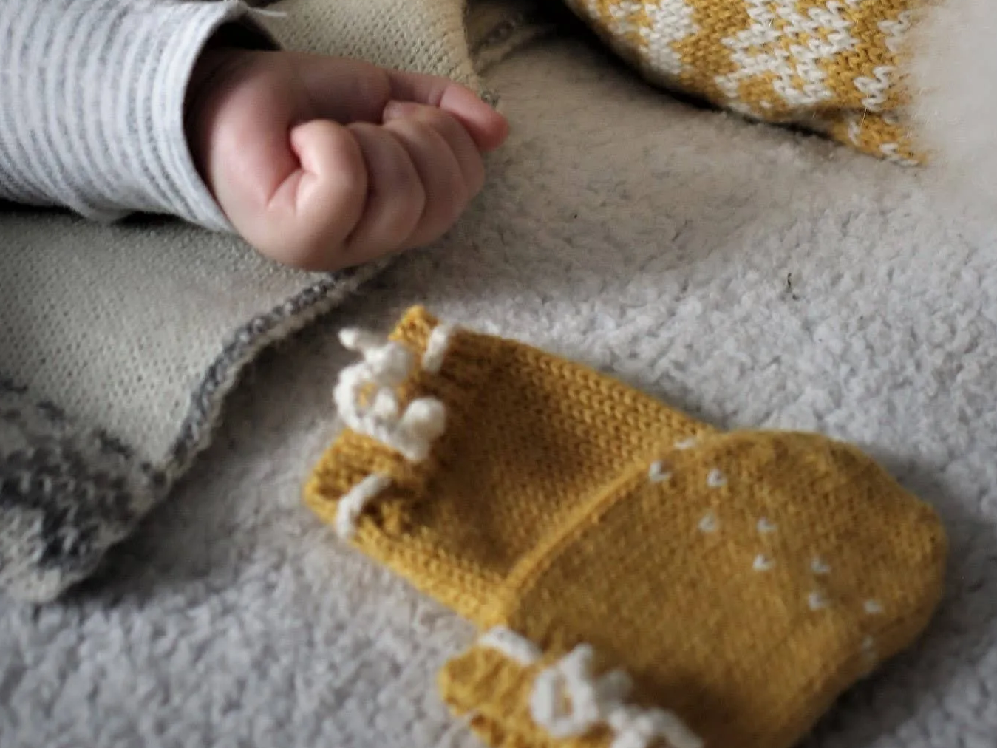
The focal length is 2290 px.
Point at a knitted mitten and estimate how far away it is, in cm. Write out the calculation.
Position in the image: (621, 565)
Endpoints: (343, 434), (859, 676)
Apparent size = sqrt((859 - 343)^2 + (676 - 434)^2) = 570 px
Physical size ≈ 8.5 cm
Depth = focal length * physical size / apparent size = 2290 * 8.5 / 570 = 34.1 cm
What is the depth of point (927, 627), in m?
0.34
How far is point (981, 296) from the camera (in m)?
0.39
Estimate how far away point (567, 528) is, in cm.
34.0
